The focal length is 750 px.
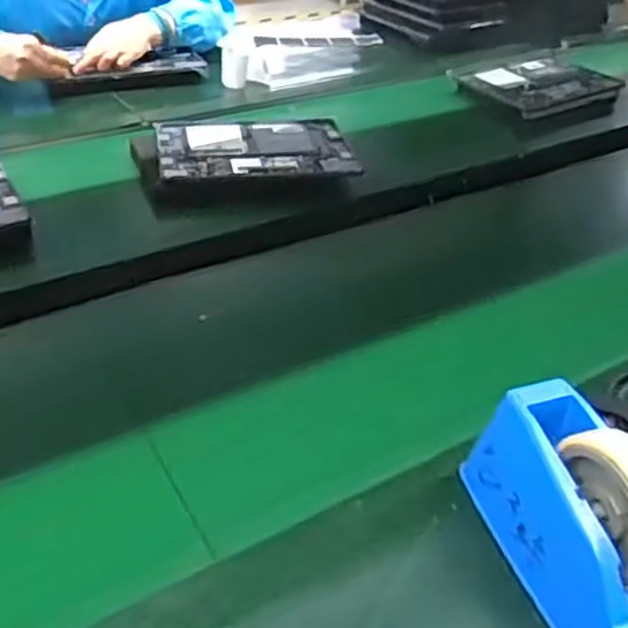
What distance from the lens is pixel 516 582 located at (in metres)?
0.564

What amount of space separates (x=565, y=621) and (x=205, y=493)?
0.245 m

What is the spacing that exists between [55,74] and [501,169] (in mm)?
662

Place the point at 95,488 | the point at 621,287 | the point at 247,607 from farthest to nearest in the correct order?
the point at 621,287 > the point at 95,488 > the point at 247,607

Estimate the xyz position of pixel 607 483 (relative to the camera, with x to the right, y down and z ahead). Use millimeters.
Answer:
(177, 95, 510)

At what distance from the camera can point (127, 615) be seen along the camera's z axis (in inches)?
19.67

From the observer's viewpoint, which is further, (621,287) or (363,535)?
(621,287)

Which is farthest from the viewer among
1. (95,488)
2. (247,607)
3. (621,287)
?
(621,287)

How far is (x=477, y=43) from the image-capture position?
4.807 ft

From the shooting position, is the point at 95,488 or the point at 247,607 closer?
the point at 247,607

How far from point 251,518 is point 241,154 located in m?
0.511

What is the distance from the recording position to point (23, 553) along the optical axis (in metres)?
0.554

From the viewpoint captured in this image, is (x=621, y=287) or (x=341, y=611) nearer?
(x=341, y=611)

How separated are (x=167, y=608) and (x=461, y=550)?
20.3cm

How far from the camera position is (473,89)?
121.1 cm

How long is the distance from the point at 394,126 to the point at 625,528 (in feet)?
2.930

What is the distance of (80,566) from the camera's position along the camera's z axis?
55.0 centimetres

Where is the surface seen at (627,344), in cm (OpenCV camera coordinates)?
(36.6, 2.3, 94.6)

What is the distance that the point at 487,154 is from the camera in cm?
123.9

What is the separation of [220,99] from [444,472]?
2.502ft

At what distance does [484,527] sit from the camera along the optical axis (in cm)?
58.7

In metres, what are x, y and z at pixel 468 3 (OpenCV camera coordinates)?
(0.306, -0.618, 1.414)

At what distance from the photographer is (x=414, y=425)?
69.5cm
